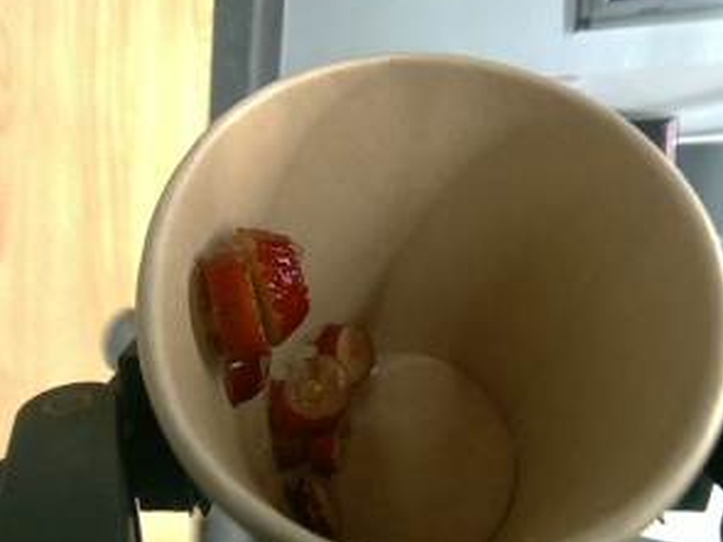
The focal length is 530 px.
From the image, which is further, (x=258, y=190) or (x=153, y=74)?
(x=153, y=74)

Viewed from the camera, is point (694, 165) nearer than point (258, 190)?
No

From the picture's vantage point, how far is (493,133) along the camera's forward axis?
0.104m

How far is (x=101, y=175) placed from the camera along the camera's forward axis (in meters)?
0.366

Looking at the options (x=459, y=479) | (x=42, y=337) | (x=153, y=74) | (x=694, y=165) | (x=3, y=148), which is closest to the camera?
(x=459, y=479)

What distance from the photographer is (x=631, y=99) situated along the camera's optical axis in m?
1.448

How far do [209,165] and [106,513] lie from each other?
51mm

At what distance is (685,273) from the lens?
7.6 centimetres

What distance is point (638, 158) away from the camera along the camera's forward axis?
85mm

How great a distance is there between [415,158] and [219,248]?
0.157 ft

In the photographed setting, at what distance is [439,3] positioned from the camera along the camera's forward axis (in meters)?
1.428

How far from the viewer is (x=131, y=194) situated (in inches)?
15.43

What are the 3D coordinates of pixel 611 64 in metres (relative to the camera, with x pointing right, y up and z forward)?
(0.610, 0.503, 1.288)

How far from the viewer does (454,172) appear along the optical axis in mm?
117

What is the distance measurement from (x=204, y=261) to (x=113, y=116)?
34.0 cm

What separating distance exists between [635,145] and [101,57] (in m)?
0.375

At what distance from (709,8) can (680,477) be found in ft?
4.927

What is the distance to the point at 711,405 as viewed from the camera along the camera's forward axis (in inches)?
2.50

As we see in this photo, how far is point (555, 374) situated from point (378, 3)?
1.577m

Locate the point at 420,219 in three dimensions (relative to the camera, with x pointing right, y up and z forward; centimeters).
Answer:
(1.4, 1.3, 13.1)

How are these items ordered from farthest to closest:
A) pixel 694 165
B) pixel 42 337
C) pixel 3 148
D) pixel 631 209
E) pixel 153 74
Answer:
1. pixel 694 165
2. pixel 153 74
3. pixel 42 337
4. pixel 3 148
5. pixel 631 209

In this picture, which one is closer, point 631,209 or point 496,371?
point 631,209

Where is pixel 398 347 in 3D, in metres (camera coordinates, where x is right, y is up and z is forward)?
(0.011, -0.023, 0.163)
